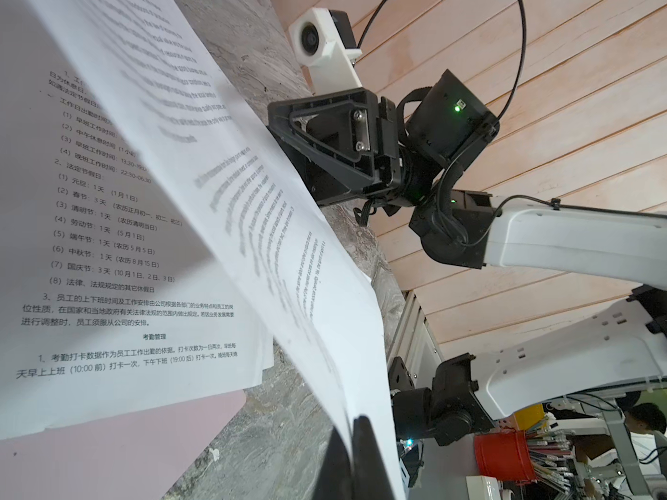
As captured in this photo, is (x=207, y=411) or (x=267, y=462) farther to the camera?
(x=267, y=462)

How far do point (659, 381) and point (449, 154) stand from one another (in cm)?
28.1

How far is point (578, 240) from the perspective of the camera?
28.2 cm

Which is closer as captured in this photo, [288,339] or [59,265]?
[288,339]

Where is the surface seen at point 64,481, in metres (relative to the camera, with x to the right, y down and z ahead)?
(-0.145, 0.117, 0.183)

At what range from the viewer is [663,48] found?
0.480 m

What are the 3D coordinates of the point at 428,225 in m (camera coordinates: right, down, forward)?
(0.095, -0.022, 0.314)

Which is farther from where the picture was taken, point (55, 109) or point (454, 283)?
point (454, 283)

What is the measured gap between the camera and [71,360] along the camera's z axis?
20.3cm

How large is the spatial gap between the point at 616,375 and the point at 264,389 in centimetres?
34.5

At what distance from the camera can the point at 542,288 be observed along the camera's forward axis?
25.72 inches

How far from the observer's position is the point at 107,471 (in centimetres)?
20.0

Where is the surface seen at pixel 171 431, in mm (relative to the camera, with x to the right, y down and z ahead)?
(-114, 121, 237)

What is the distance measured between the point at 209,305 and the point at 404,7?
606mm

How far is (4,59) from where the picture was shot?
0.741 ft

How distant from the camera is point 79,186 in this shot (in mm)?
238

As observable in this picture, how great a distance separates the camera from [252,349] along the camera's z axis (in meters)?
0.319

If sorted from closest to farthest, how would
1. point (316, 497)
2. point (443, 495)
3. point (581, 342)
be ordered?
point (316, 497) → point (581, 342) → point (443, 495)

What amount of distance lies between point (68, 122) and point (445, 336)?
75.2 cm

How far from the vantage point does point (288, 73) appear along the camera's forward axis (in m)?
0.577

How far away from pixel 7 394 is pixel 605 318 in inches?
18.50

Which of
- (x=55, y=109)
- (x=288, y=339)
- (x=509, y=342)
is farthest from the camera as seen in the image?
(x=509, y=342)

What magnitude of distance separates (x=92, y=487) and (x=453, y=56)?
709mm
